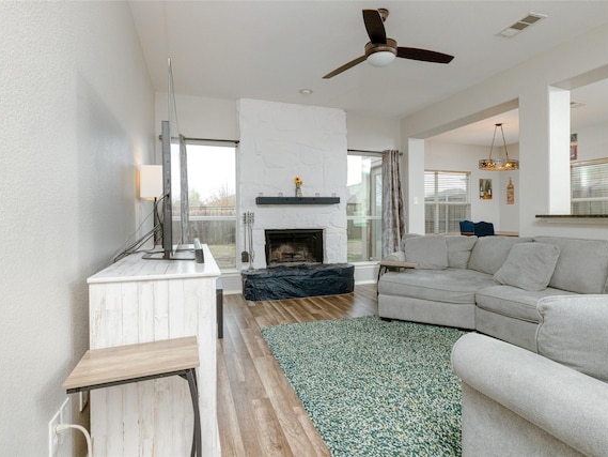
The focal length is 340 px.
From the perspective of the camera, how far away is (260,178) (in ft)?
16.4

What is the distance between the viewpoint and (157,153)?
191 inches

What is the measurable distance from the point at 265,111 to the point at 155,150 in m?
1.63

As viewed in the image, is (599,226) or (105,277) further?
(599,226)

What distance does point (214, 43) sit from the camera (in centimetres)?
332

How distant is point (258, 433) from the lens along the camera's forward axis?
1736 millimetres

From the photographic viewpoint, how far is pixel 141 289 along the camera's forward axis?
1321 mm

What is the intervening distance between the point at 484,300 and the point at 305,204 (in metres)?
2.95

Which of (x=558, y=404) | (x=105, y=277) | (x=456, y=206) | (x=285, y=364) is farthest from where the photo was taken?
(x=456, y=206)

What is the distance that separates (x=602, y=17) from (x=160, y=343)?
4.07m

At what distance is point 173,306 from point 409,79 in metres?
3.94

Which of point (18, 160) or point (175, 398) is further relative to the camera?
point (175, 398)

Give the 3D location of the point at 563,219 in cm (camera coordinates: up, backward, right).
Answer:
(8, -331, 256)

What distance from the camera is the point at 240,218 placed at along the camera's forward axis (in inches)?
196

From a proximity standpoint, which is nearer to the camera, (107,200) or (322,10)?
(107,200)

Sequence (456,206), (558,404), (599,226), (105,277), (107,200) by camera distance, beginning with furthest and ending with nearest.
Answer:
(456,206) > (599,226) > (107,200) > (105,277) > (558,404)

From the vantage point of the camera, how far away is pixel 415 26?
300 centimetres

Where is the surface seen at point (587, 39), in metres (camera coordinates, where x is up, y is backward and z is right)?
(1.73, -3.06, 2.59)

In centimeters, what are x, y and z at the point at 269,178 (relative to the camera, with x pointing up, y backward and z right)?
(74, -507, -50)

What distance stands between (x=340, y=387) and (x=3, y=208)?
6.26ft

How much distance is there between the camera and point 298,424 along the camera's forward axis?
180cm

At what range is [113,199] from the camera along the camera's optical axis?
85.8 inches

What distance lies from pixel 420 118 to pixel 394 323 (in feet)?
11.4
